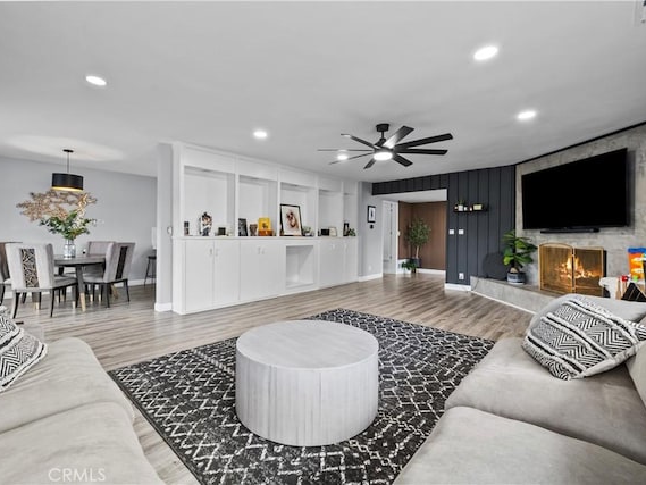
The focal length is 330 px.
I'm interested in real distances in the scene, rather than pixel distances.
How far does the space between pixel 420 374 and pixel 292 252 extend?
4598 millimetres

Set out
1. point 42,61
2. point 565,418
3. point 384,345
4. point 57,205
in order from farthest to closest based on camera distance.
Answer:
point 57,205 > point 384,345 > point 42,61 > point 565,418

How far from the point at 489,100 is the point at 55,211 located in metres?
7.22

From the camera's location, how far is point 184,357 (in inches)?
113

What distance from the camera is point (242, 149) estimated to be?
4898mm

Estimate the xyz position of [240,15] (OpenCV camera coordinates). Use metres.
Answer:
(-0.49, -1.33, 1.89)

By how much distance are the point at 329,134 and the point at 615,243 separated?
3.91 meters

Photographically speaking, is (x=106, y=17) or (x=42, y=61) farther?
(x=42, y=61)

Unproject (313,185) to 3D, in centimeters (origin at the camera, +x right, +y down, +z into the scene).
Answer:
(-20, -117, 672)

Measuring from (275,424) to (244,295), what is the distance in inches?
146

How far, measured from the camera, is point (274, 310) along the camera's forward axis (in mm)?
4776

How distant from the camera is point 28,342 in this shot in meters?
1.60

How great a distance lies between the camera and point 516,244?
19.0ft

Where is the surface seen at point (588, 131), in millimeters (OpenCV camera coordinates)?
(3312, -1388, 4167)

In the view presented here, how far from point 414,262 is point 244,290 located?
5903 mm

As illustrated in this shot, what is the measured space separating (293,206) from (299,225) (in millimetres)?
404

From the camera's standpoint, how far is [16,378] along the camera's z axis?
140 cm

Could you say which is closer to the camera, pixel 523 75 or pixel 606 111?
pixel 523 75

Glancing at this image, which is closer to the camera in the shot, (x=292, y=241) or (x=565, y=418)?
(x=565, y=418)

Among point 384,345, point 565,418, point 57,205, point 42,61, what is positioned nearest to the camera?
point 565,418

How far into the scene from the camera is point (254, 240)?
549 centimetres

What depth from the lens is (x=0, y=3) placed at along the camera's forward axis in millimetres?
1763

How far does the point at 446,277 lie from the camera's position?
7061 millimetres
